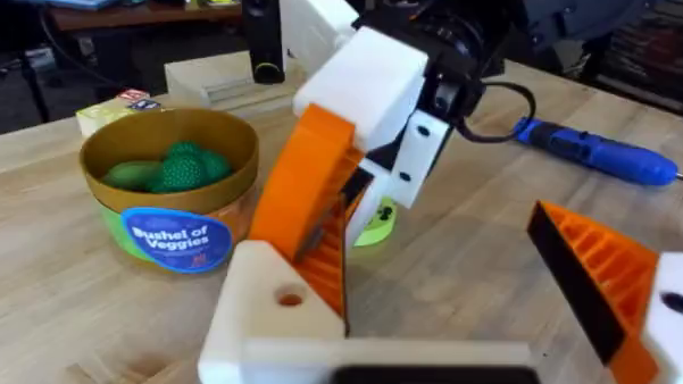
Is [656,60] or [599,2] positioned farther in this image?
[656,60]

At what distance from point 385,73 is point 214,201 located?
0.188 metres

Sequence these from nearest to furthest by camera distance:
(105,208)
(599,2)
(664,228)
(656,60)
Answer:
(599,2)
(105,208)
(664,228)
(656,60)

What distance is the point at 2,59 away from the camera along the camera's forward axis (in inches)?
92.63

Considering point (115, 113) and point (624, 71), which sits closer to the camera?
point (115, 113)

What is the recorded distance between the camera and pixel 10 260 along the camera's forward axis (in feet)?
1.155

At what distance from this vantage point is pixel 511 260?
1.357 ft

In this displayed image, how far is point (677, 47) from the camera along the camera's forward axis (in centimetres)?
149.7

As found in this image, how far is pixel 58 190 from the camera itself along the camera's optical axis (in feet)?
1.414

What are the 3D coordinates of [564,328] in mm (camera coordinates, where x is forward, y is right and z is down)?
(352, 190, 117)

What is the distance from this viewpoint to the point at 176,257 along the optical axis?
329 mm

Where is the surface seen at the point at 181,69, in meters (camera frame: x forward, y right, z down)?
(0.588, -0.227, -0.173)

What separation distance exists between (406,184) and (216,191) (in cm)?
14.7

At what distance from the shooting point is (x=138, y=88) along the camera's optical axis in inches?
57.89

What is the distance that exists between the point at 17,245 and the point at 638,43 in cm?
194.7

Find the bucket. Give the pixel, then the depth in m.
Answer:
(169, 195), 0.288 m

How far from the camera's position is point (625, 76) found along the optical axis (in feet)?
5.344

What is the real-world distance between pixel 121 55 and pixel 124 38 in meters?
0.057
